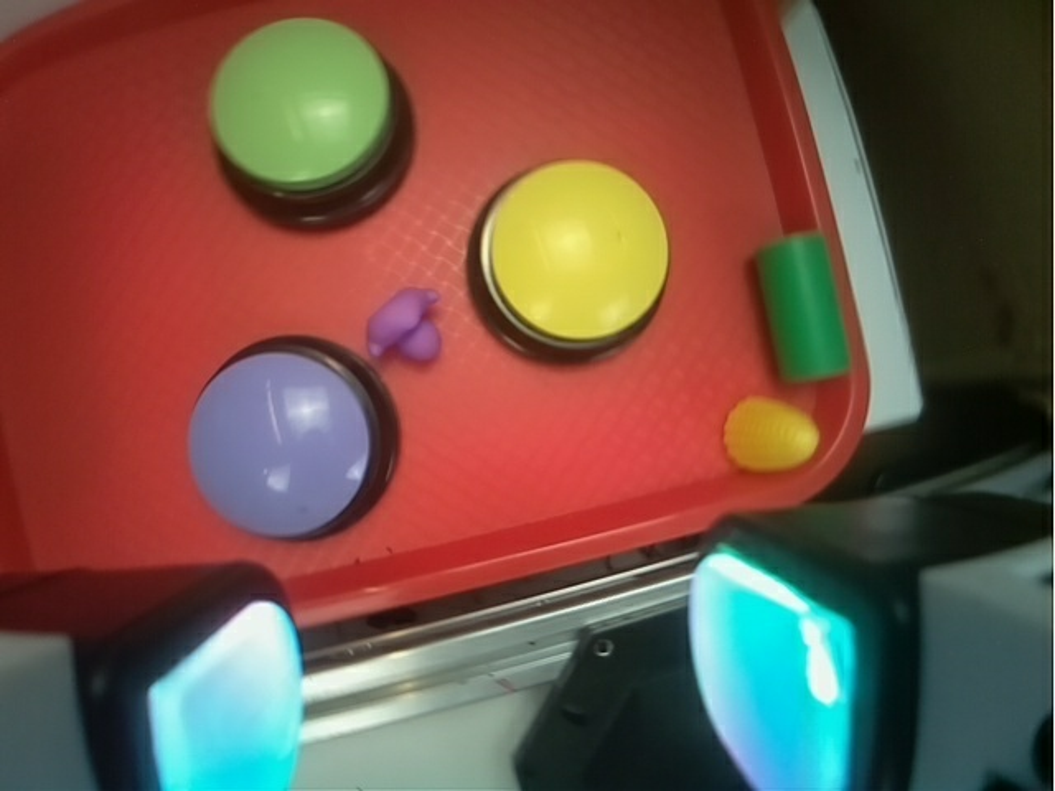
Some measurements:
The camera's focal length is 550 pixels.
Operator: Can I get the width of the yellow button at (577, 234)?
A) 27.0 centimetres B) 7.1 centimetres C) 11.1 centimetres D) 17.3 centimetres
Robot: B
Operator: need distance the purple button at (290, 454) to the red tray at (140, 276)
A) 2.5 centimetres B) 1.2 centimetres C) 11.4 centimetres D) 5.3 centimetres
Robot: C
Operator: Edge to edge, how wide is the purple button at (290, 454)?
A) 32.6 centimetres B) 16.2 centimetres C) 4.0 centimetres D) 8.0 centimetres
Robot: D
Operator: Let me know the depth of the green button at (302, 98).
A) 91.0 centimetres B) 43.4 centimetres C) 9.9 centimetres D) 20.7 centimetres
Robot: D
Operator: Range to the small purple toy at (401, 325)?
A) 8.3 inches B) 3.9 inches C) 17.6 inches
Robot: A
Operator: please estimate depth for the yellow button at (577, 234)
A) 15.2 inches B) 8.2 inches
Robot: B
